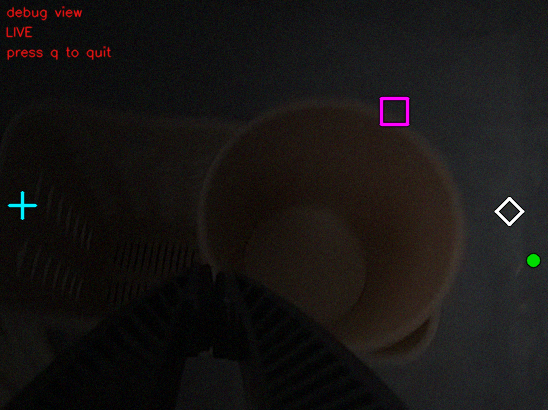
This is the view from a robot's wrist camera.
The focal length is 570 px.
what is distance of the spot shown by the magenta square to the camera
Roughly 15.7 in.
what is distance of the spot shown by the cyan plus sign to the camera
8.2 in from the camera.
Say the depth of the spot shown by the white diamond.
Estimated at 15.1 in.
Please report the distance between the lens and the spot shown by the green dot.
Depth: 14.7 in.
